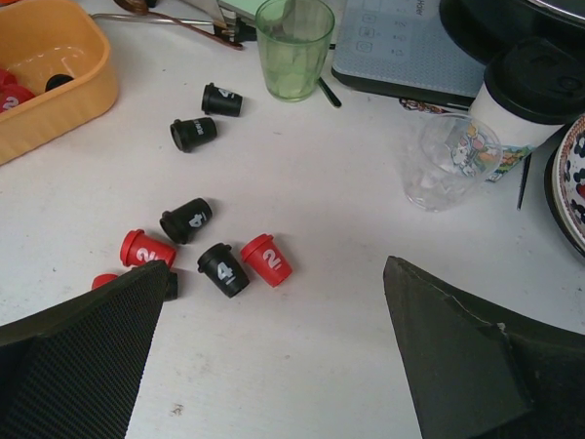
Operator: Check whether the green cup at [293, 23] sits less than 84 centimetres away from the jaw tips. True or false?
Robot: True
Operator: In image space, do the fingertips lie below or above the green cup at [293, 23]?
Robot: Below
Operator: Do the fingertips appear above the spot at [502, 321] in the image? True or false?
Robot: True
